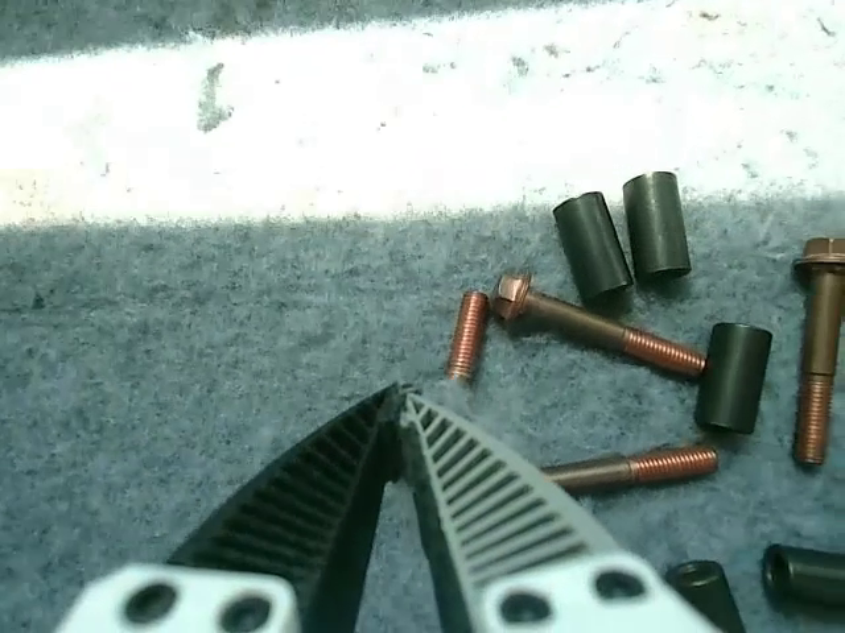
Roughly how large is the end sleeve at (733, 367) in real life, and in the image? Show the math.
True span ≈ 3.4 cm
Endpoints: (722, 429), (742, 324)
Span in pixels = √((742 - 722)² + (429 - 324)²) = 107 px
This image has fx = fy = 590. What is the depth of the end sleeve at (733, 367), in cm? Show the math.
Depth = focal length · true span / span in pixels = 590 · 3.4 / 107 = 18.7 cm
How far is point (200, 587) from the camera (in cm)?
7.4
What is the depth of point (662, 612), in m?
0.07
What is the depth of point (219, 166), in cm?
22.6
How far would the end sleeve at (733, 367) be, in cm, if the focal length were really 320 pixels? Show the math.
Depth = focal length · true span / span in pixels = 320 · 3.4 / 107 = 10.2 cm
